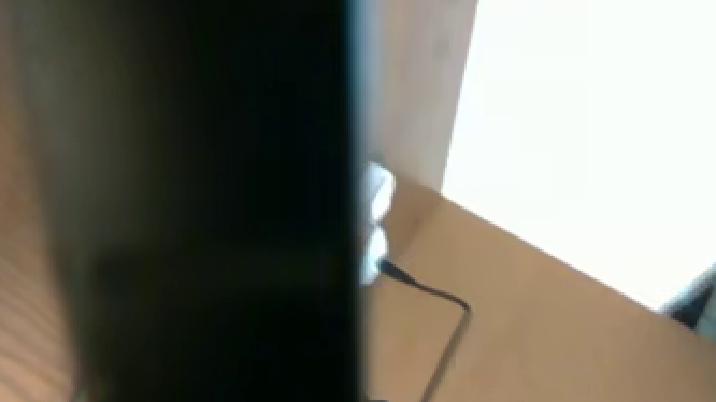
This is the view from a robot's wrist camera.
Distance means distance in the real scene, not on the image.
[INFO] est. distance the spot at pixel (20,164) to the spot at pixel (646,329): 38 in
[INFO] closest to lens, the spot at pixel (600,308) or the spot at pixel (650,209): the spot at pixel (650,209)
[INFO] the spot at pixel (646,329) depth estimate: 41 in
[INFO] sensor-to-spot at pixel (20,164) distance: 10 in
[INFO] depth difference (the spot at pixel (553,312) farther than the spot at pixel (44,250)): 30 in
[INFO] Euclidean the spot at pixel (510,224)–the spot at pixel (553,312): 6 in
